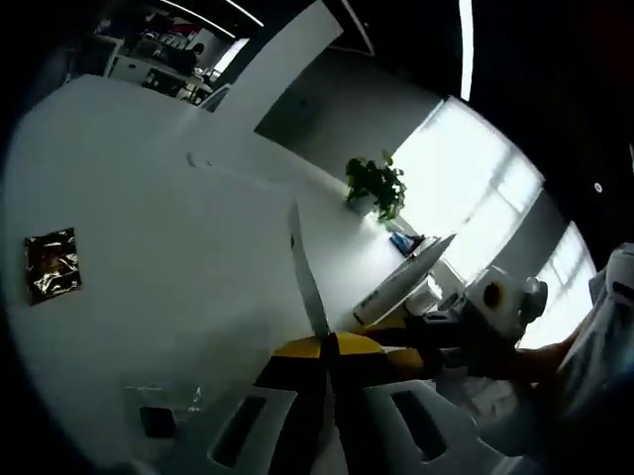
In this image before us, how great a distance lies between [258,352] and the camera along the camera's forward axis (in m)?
0.16

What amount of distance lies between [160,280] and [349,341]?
0.16 m

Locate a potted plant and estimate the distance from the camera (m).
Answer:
(374, 186), 0.995 m

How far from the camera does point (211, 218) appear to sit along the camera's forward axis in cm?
25.2

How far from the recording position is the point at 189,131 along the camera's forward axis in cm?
41.1

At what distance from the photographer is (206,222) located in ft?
0.79

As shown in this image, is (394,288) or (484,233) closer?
(394,288)

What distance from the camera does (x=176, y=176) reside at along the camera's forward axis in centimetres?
25.5

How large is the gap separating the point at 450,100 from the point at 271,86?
248.6 cm

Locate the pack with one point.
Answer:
[305, 265]

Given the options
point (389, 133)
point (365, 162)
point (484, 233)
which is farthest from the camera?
point (389, 133)

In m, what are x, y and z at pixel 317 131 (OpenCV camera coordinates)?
(-0.062, -1.581, 2.842)

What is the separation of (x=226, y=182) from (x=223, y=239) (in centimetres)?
16.7

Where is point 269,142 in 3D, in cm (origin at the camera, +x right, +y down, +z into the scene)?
(-29.0, -53.5, 106.7)

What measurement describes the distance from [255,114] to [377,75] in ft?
6.37

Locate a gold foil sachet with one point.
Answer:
(52, 265)

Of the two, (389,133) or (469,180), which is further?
(389,133)

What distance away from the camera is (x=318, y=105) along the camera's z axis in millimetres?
2815

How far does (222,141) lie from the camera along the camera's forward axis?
52.2 centimetres

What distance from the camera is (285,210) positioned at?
1.476 feet
